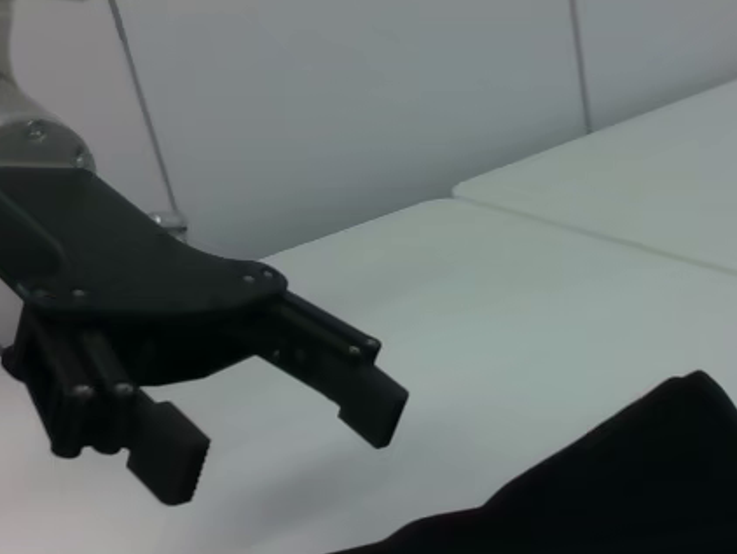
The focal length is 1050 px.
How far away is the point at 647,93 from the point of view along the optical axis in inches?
41.06

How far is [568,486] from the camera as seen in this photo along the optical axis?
440 mm

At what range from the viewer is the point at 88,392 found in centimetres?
32.9

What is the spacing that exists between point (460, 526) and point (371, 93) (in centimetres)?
54.3

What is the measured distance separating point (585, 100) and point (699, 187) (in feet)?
0.854

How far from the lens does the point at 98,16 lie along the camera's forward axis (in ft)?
2.610

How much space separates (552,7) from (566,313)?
17.45 inches

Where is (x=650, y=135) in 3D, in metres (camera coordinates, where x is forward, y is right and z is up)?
(0.947, 0.256, 0.129)

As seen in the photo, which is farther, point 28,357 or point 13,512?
point 13,512

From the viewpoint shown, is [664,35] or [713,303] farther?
[664,35]

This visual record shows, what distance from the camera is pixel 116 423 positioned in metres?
0.333

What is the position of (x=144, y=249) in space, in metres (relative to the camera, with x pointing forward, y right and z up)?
(0.389, -0.081, 0.010)

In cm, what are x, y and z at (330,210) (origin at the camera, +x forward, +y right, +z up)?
(92.0, -3.3, 5.8)

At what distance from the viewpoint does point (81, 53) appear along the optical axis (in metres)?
0.797

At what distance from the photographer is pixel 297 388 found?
1.987ft

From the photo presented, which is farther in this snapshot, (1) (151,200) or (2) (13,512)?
(1) (151,200)

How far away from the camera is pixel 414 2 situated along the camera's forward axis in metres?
0.903

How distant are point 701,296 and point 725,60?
0.567 meters

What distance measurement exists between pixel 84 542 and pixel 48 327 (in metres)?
0.187

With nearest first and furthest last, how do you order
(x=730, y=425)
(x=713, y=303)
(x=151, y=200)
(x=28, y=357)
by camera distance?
(x=28, y=357) → (x=730, y=425) → (x=713, y=303) → (x=151, y=200)

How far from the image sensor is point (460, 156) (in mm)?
964

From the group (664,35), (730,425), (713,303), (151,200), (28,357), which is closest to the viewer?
(28,357)

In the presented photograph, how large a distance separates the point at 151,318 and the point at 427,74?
61.3cm
